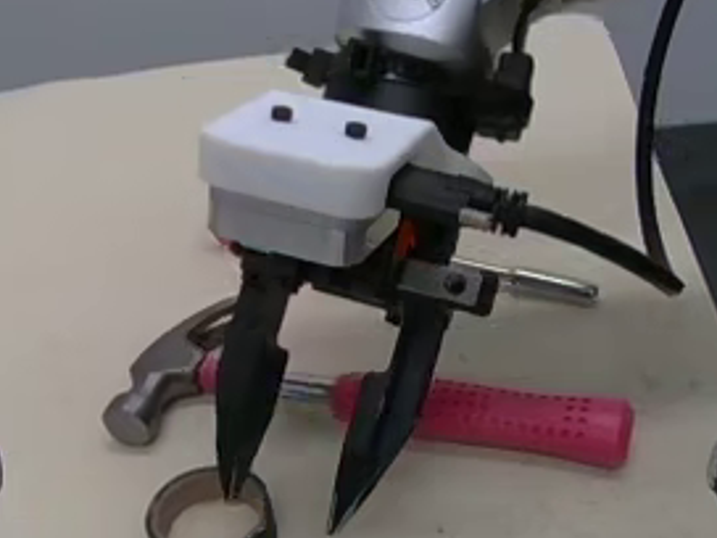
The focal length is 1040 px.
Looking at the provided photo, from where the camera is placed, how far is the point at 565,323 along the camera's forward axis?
0.40 meters

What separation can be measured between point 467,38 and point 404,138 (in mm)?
47

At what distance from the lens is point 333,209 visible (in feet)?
0.82

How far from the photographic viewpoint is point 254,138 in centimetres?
25.1

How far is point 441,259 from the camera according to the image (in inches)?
11.69

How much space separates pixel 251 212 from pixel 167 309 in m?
0.18

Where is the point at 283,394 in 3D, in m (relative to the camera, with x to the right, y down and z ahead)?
(-0.027, 0.047, 0.378)

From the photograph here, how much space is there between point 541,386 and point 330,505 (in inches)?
3.65

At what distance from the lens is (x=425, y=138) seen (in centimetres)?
26.5

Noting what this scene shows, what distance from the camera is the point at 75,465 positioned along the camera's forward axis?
36.6cm

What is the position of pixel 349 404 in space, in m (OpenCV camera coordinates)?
(-0.003, 0.048, 0.357)

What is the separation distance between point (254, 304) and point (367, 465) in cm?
6.2

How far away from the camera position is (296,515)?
0.34 metres

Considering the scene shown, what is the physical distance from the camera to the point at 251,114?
0.862 ft

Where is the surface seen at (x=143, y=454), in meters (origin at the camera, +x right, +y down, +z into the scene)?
(-0.077, 0.068, 0.366)

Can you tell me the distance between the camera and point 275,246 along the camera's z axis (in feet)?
0.87
